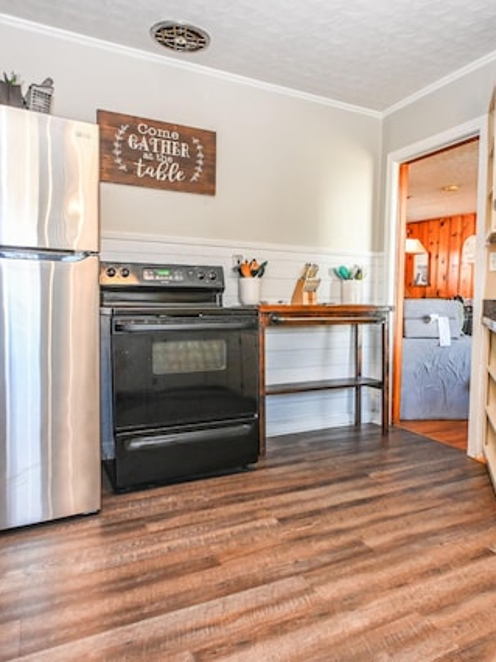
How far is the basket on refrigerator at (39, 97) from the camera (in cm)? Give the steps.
Edges: (49, 77), (49, 114)
Physical size: about 16.3 cm
Size in pixels = 114 - 77 = 37 px
Focal length: about 490 px
Distance from the camera = focal length * physical size / size in pixels = 490 * 16.3 / 37 = 215.9 cm
